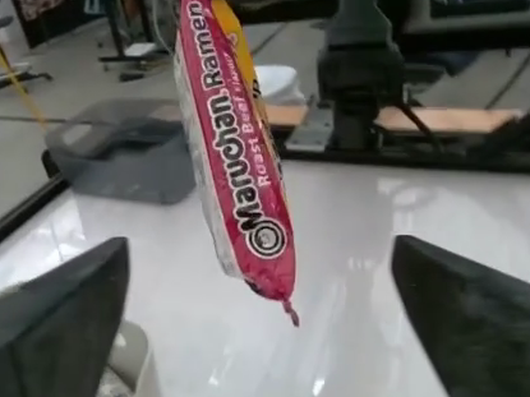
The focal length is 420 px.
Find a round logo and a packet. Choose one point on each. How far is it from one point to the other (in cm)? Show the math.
Round logo: at (266, 238), depth ≈ 12.8 cm
Packet: at (235, 158), depth ≈ 13.8 cm
Offset in the image plane ≈ 2.7 cm
Depth offset = 13.8 − 12.8 = 1.0 cm
Straight-line distance = √(offset in the image plane² + depth offset²) = √(2.7² + 1.0²) = 2.9 cm
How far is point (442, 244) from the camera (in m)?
0.37
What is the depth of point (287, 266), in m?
0.13
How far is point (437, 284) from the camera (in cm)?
8.8
